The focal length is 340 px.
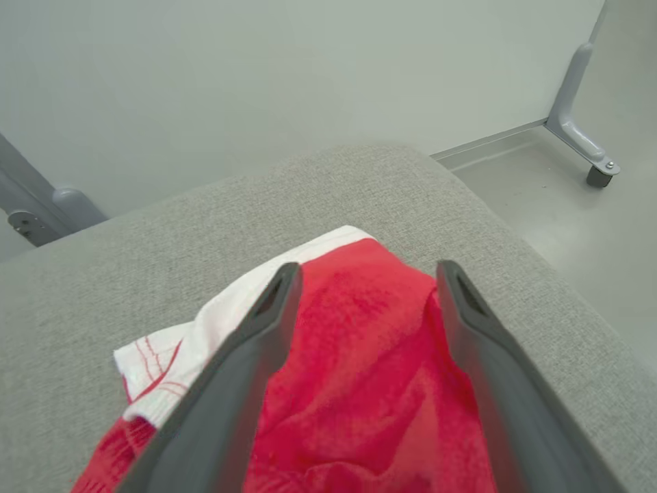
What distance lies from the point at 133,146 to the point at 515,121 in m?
0.82

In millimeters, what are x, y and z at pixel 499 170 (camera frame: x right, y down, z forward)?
(461, -204, 874)

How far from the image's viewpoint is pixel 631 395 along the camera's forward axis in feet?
0.51

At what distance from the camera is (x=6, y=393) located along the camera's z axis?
0.18 meters

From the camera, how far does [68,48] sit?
395 mm

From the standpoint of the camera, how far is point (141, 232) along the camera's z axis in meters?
0.25

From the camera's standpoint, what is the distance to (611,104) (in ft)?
3.23

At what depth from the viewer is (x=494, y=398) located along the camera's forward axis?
66mm

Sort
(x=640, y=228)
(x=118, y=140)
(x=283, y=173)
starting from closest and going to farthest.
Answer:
1. (x=283, y=173)
2. (x=118, y=140)
3. (x=640, y=228)

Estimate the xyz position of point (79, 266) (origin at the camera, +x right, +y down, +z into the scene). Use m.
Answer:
(-0.165, 0.013, 0.234)

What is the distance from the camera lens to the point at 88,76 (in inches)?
16.62

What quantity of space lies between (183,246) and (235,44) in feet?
1.16

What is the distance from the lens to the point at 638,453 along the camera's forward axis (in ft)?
0.46

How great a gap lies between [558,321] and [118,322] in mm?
251

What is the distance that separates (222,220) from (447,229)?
0.16m

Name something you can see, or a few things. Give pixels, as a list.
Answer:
- red garment (362, 383)

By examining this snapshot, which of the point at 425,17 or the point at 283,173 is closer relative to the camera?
the point at 283,173
